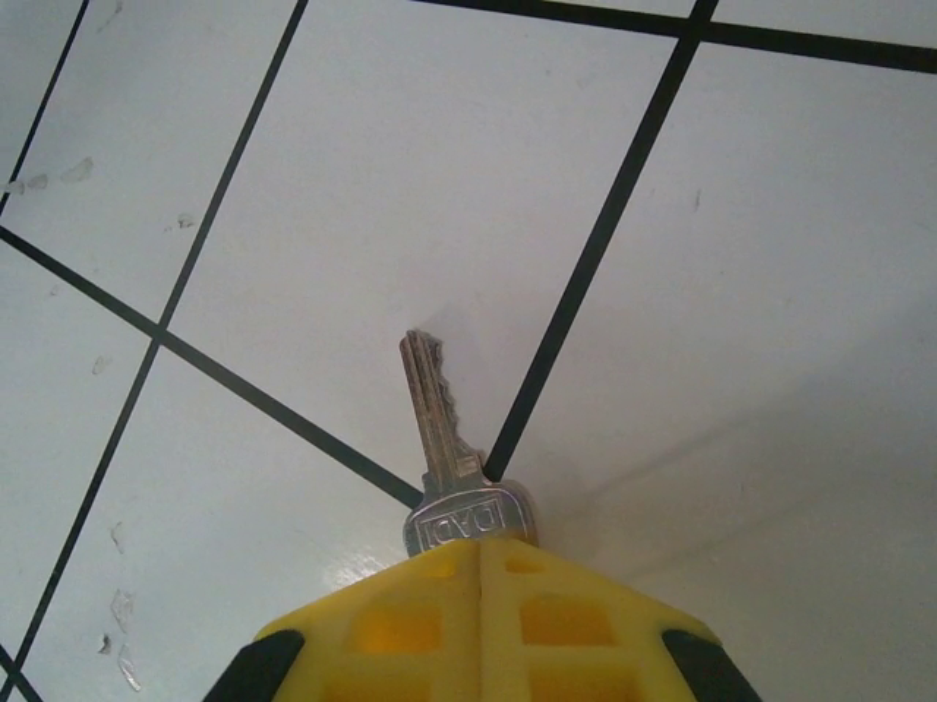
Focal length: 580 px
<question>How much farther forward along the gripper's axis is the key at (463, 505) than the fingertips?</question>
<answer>15 millimetres</answer>
